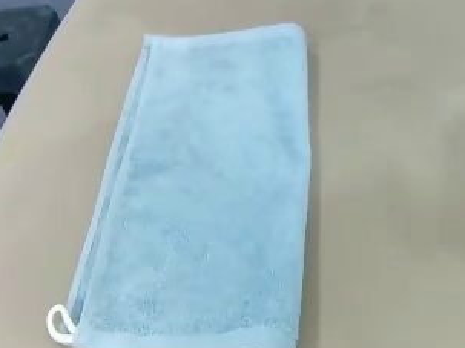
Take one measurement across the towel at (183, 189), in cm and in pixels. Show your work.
Real size ~ 17.3 cm
Edges: (103, 183), (306, 199)
Size in pixels = sqrt((306 - 103)**2 + (199 - 183)**2) = 204 px
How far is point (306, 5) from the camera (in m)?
0.606
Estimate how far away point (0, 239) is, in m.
0.415
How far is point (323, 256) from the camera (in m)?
0.426
